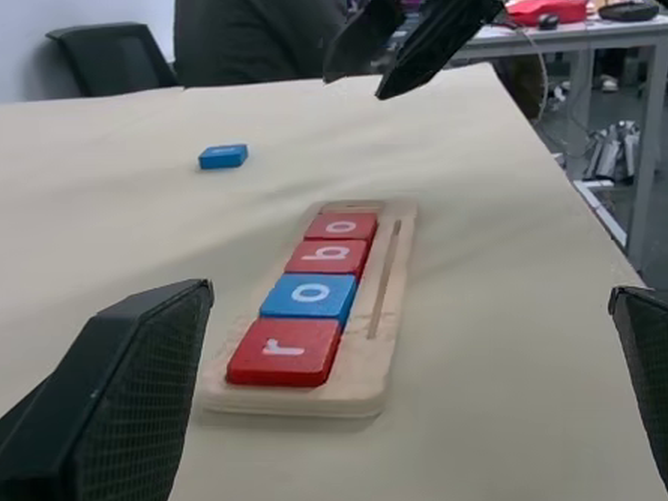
which nearer the spot at (215, 170) vs the spot at (475, 0) = The spot at (475, 0).
depth to the spot at (225, 407) = 7.0 in.
nearer item, the spot at (448, 224) vs the spot at (647, 308) = The spot at (647, 308).
foreground pick, the spot at (653, 303) vs the spot at (599, 242) = The spot at (653, 303).
